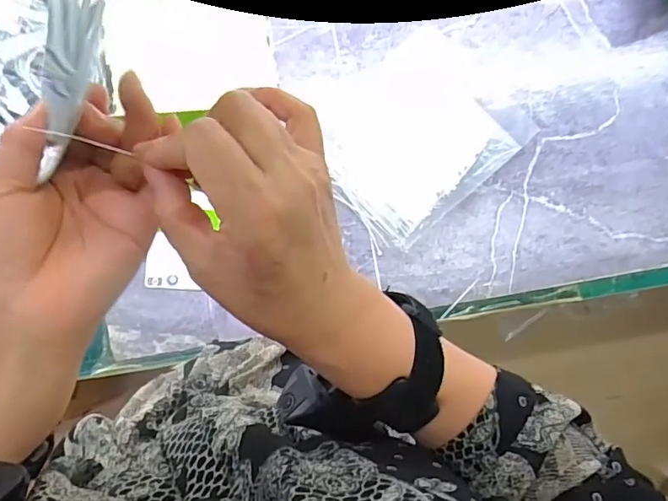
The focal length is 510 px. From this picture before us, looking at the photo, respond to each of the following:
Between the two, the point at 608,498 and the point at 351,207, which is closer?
the point at 608,498

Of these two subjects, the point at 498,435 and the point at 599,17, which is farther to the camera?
the point at 599,17

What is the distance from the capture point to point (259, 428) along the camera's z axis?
27.5cm

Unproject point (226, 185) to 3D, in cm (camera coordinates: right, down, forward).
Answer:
(-4.4, -2.7, 20.9)

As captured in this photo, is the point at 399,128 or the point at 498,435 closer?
the point at 498,435

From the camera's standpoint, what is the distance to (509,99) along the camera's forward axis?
68.5 cm

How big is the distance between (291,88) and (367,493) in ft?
1.822

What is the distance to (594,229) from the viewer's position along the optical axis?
2.200ft

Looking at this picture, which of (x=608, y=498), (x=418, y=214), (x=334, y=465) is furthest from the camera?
(x=418, y=214)

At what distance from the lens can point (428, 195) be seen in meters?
0.647

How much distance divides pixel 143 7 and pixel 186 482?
51.0 cm

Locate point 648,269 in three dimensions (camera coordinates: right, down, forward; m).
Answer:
(0.403, 0.024, 0.660)

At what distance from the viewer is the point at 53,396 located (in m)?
0.250

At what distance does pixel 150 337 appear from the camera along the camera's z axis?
61.9cm

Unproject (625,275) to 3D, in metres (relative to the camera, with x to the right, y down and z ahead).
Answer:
(0.373, 0.032, 0.659)

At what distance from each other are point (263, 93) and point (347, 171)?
15.66 inches

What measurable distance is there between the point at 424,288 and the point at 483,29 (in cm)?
36.4

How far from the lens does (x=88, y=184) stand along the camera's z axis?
270mm

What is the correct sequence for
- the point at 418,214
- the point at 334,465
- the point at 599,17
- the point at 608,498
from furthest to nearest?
the point at 599,17
the point at 418,214
the point at 608,498
the point at 334,465

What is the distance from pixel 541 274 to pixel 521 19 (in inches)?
13.85

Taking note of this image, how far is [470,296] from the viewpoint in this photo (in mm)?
643

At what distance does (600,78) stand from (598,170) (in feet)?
0.430

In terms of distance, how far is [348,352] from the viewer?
25.6 cm
